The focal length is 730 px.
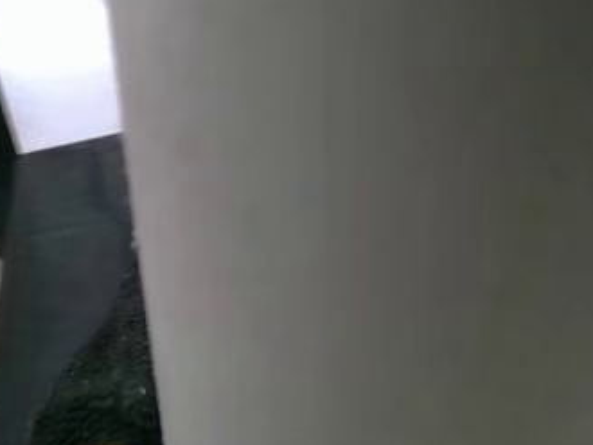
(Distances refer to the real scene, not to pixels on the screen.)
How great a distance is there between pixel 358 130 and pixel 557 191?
1.3 centimetres

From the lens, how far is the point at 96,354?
0.239ft

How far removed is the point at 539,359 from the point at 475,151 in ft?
0.055

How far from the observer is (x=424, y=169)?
0.045 meters

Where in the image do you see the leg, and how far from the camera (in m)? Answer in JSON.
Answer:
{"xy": [469, 133], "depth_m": 0.044}

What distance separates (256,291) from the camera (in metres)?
0.054

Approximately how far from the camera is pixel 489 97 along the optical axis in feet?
0.139

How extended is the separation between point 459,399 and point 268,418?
1.5 cm

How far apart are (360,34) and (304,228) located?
0.046ft

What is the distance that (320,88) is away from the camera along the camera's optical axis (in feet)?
0.144

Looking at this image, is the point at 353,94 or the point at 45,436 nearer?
the point at 353,94

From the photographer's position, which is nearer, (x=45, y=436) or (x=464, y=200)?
(x=464, y=200)

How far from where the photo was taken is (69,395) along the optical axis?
2.75 inches

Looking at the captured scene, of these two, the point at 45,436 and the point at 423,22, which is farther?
the point at 45,436

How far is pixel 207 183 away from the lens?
5.2cm

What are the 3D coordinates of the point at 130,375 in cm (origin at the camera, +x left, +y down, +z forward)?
(1.5, 1.4, 6.9)

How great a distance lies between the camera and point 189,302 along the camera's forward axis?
5.9 cm

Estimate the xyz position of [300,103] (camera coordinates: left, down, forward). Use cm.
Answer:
(0.0, -0.7, 4.5)
